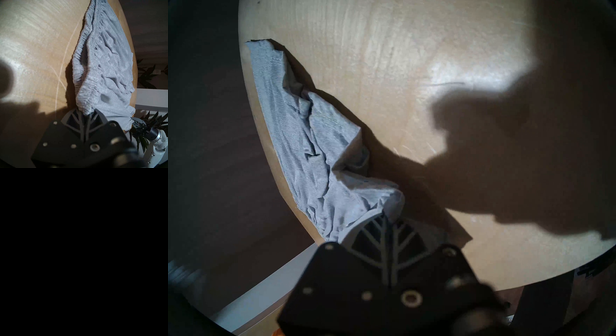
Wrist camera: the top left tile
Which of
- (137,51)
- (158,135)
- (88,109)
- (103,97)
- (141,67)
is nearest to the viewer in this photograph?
(88,109)

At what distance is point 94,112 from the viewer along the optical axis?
108 mm

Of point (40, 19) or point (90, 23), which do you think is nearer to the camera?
point (40, 19)

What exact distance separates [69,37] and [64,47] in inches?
0.63

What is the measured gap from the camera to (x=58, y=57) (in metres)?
0.087

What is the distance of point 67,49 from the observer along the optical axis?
97 millimetres

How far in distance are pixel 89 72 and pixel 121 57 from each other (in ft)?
0.633

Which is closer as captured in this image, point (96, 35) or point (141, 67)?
point (96, 35)

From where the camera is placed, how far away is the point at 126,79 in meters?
0.317

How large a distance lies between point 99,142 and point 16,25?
0.110 m

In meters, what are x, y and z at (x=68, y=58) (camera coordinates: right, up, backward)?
(-0.018, 0.032, -0.099)

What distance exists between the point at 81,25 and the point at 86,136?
139mm

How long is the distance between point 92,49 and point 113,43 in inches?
3.81

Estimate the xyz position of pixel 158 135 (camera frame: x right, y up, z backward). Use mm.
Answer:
(364, -254, -307)

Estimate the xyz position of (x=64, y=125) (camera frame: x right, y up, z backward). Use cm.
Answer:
(-1.8, -3.8, -7.4)

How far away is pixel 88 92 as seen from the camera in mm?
103

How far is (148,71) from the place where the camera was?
1.189 meters

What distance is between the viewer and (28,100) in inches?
2.62

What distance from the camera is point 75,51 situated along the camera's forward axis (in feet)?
0.347

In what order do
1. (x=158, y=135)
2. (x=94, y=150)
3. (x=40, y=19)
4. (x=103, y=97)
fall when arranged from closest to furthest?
1. (x=94, y=150)
2. (x=40, y=19)
3. (x=103, y=97)
4. (x=158, y=135)

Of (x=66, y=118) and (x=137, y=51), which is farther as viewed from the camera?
(x=137, y=51)

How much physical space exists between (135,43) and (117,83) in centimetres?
125.0

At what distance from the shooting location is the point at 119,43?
0.735 feet
